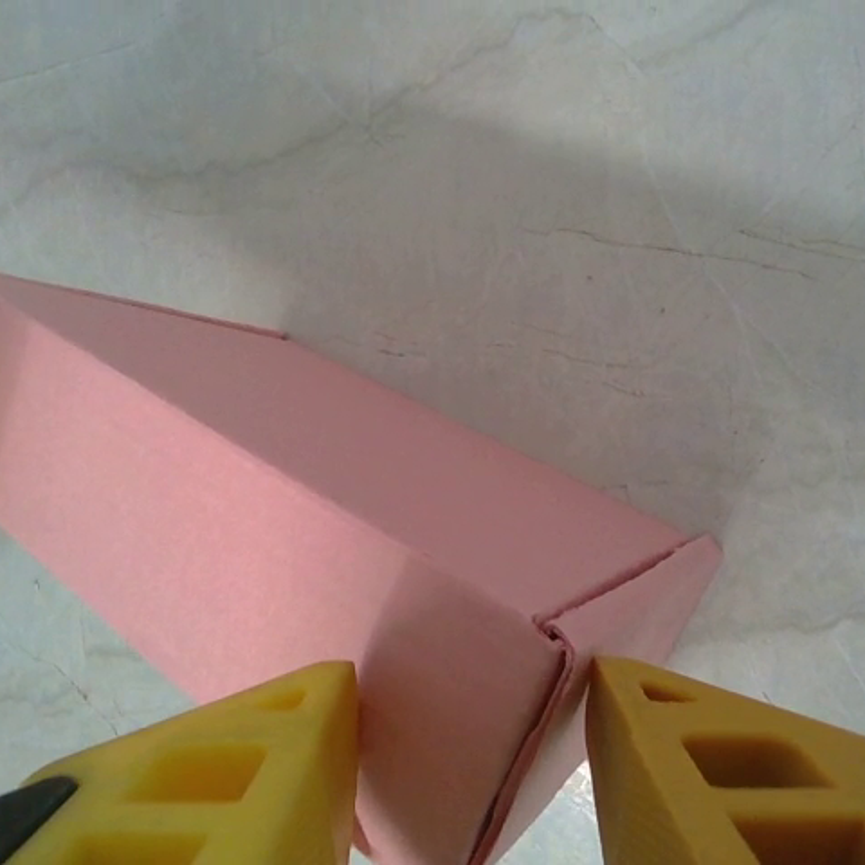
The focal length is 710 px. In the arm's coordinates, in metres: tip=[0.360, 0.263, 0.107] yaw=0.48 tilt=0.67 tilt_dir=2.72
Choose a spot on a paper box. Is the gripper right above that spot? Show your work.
Paper box: at (260, 512)
Going straight down, the gripper lands at: (473, 701)
Error right in the picture ≈ -0.031 m
Error up in the picture ≈ 0.024 m
Picture right, in the arm's axes = (cos(yaw), sin(yaw)) = (cos(0.48), sin(0.48)) = (0.887, 0.462)
Picture up, in the arm's axes = (-sin(yaw), cos(yaw)) = (-0.462, 0.887)
Move = error right · picture right + error up · picture up = -0.031 · (0.887, 0.462) + 0.024 · (-0.462, 0.887) = (-0.039, 0.007) m
Goal = tip + move = (0.360, 0.263) + (-0.039, 0.007) = (0.321, 0.270) m
Length of the move = √((-0.039)² + 0.007²) = 0.040 m
Lined up (within 0.02 m)? 0.040 ≥ 0.02, so no
